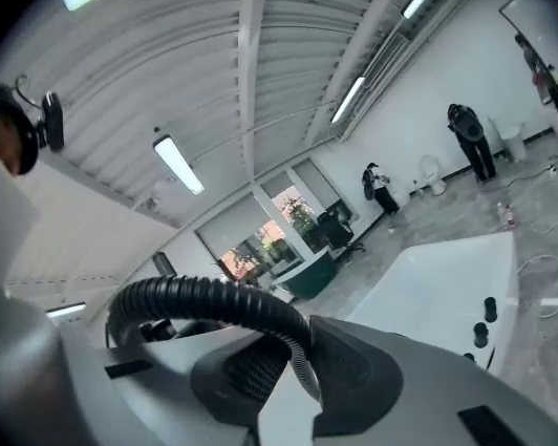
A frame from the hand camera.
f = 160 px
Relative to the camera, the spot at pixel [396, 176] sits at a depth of 3.68 m.
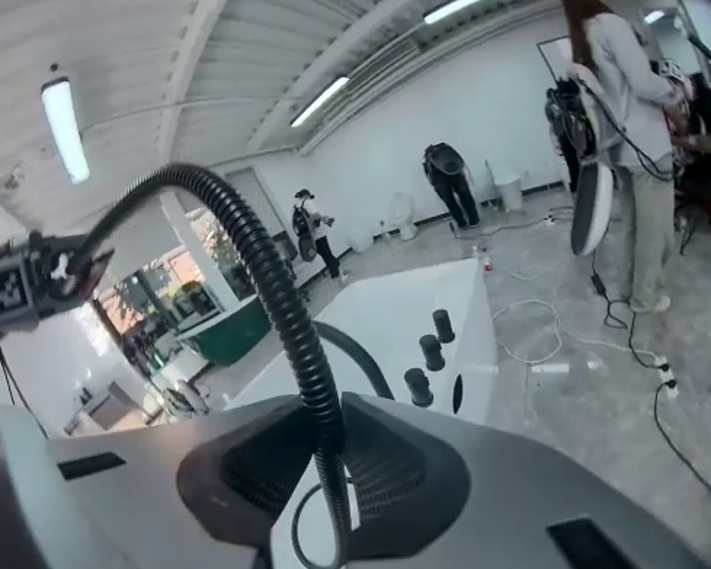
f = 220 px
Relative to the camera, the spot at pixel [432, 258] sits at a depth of 2.74 m.
